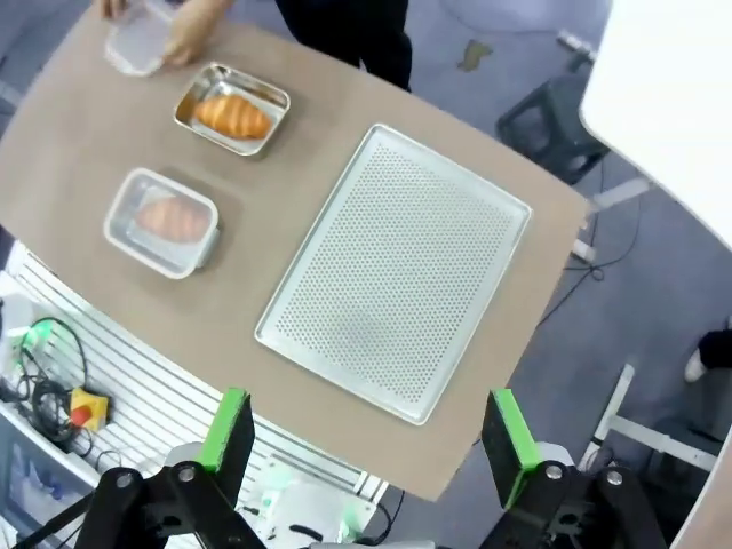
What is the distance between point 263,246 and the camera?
65.1cm

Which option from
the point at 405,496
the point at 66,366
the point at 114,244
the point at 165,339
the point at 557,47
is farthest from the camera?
the point at 557,47

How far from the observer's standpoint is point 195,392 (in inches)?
30.26

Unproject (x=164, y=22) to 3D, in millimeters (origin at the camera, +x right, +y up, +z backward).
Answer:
(-426, 547, -671)

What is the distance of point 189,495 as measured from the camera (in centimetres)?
8.2

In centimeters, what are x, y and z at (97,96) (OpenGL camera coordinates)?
(-55.0, 38.1, -65.7)

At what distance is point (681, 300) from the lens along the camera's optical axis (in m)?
1.567

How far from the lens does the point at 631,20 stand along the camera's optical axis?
700mm

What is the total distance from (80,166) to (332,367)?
2.037 feet

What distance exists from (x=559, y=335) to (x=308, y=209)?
1284 mm

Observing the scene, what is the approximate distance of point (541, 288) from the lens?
26.00 inches

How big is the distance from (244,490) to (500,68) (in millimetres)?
1827

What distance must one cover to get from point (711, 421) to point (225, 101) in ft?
8.142

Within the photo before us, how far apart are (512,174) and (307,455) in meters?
0.655

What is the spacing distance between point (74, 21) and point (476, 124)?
90.03 inches

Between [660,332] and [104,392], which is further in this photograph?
[660,332]

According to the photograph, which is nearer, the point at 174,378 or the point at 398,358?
the point at 398,358

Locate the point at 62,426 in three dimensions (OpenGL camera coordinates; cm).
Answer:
(-71.3, -33.5, -73.7)

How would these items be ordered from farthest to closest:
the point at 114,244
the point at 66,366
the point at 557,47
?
the point at 557,47
the point at 66,366
the point at 114,244

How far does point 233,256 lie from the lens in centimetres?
64.8

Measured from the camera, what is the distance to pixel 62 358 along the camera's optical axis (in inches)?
29.87

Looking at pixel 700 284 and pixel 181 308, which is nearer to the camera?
pixel 181 308

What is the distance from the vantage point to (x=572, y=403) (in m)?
1.528
